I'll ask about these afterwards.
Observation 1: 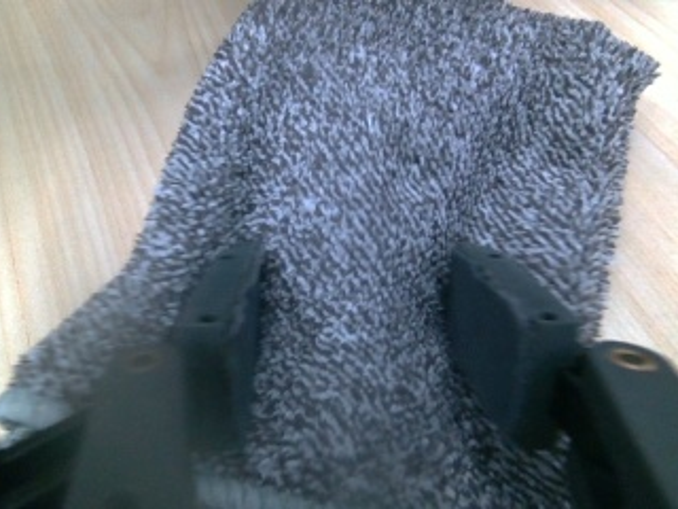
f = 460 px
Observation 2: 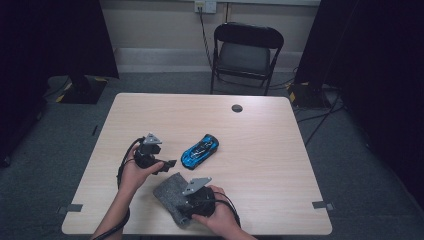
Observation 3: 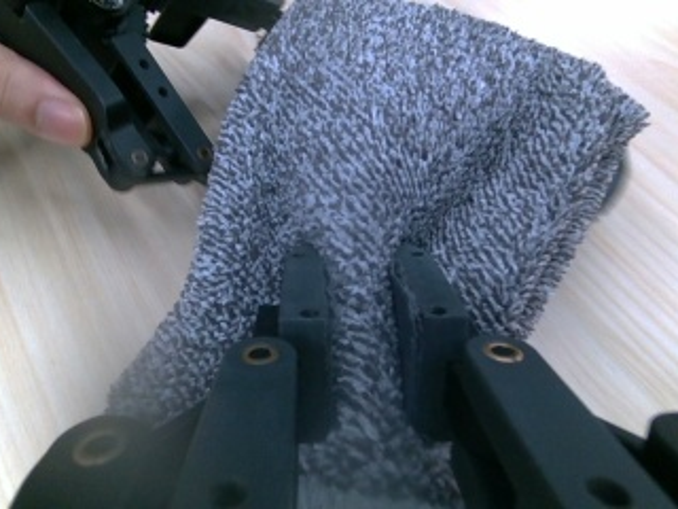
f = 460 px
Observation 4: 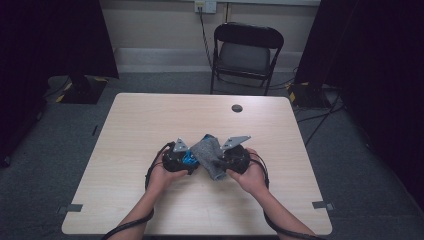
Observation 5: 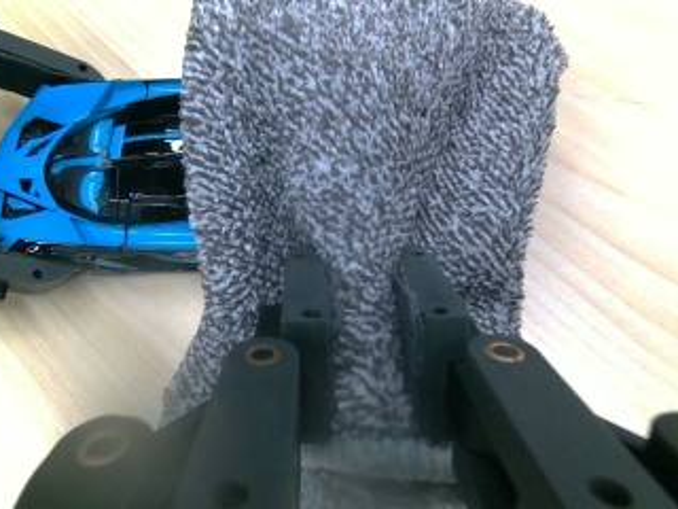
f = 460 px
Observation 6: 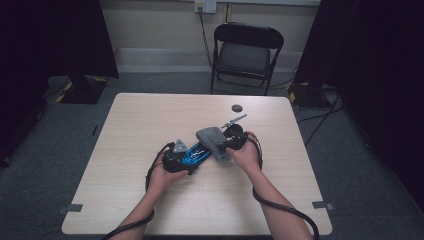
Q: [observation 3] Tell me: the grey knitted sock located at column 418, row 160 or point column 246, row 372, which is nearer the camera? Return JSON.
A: {"result": "point column 246, row 372"}
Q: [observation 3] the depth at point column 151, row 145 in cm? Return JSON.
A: {"result_cm": 14.8}
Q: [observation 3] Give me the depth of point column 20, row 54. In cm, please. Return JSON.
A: {"result_cm": 12.9}
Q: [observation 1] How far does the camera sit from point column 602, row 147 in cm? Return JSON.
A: {"result_cm": 10.2}
